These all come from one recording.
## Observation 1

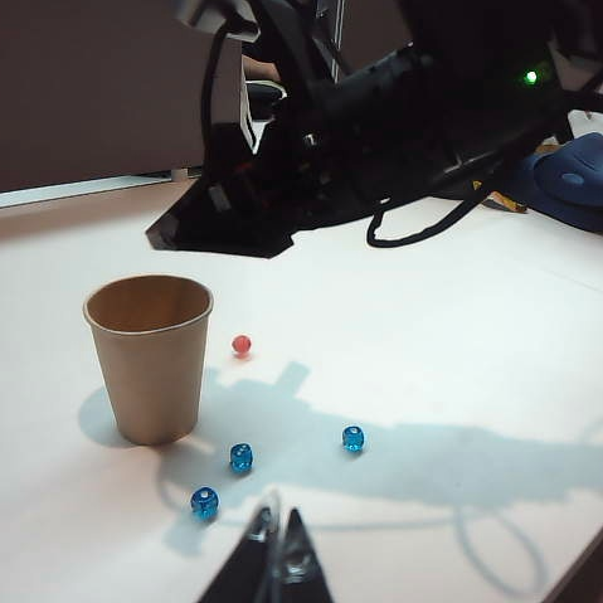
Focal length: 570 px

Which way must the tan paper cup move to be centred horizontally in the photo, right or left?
right
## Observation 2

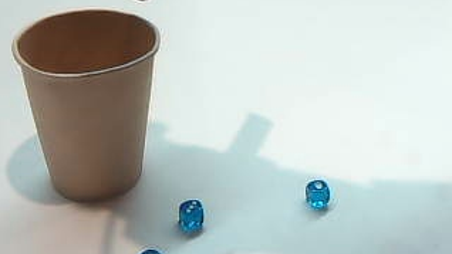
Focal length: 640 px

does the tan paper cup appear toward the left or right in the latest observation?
left
